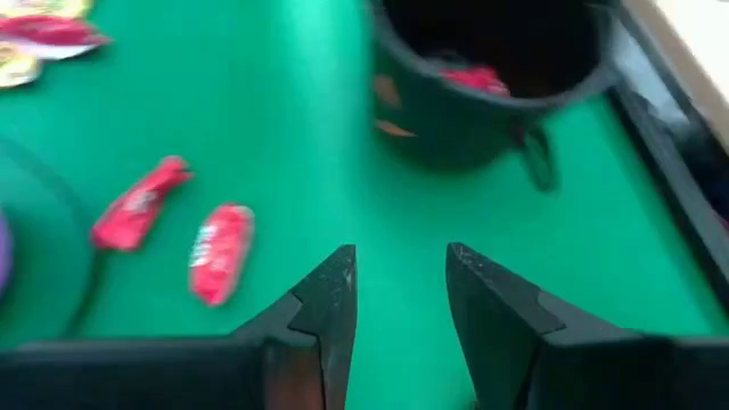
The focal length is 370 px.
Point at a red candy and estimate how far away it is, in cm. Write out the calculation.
Position in the image: (122, 226)
Endpoints: (106, 247), (178, 157)
Apparent size = √((178 − 106)² + (247 − 157)²) = 115 px
Physical size ≈ 9.1 cm
Distance from the camera = focal length × physical size ÷ apparent size = 370 × 9.1 ÷ 115 = 29.3 cm
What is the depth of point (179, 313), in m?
0.281
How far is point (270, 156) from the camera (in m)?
0.338
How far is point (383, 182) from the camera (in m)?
0.338
